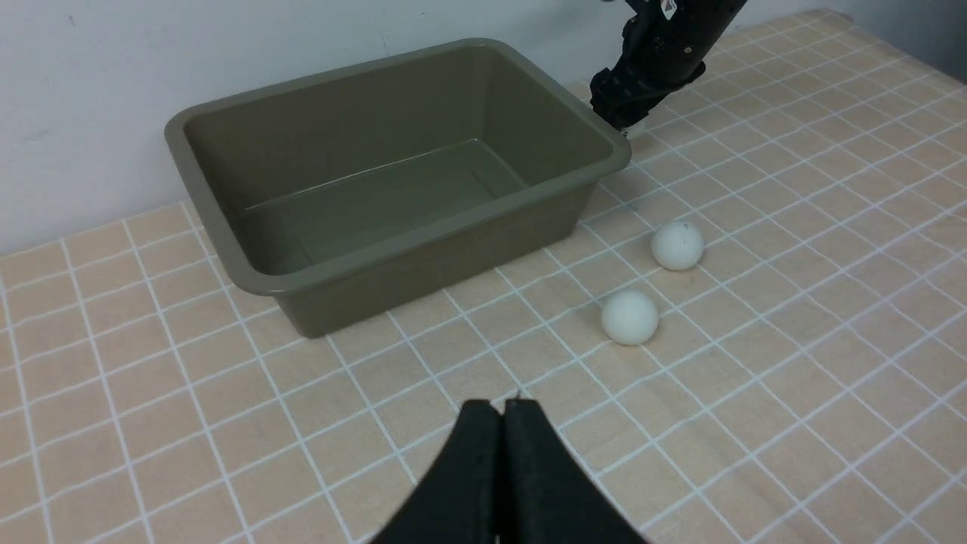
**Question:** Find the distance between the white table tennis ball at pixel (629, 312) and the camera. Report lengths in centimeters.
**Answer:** The camera is 48.4 cm from the white table tennis ball at pixel (629, 312).

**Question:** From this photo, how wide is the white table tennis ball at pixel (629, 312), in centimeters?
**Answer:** Around 3.9 cm, I'd say.

